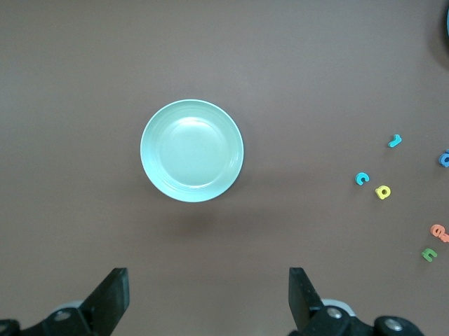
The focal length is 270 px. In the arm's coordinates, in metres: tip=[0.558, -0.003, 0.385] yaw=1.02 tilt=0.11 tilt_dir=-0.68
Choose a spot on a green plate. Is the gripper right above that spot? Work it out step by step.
Green plate: at (192, 143)
Going straight down, the gripper lands at: (224, 164)
Gap right in the picture ≈ -0.062 m
Gap up in the picture ≈ 0.043 m
Picture right, in the arm's axes = (cos(yaw), sin(yaw)) = (cos(1.02), sin(1.02)) = (0.523, 0.852)
Picture up, in the arm's axes = (-sin(yaw), cos(yaw)) = (-0.852, 0.523)
Move = gap right × picture right + gap up × picture up = -0.062 × (0.523, 0.852) + 0.043 × (-0.852, 0.523) = (-0.069, -0.030) m
New position = tip + move = (0.558, -0.003) + (-0.069, -0.030) = (0.489, -0.033) m
Length of the move = √((-0.069)² + (-0.030)²) = 0.075 m
Lined up (within 0.02 m)? 0.075 ≥ 0.02, so no
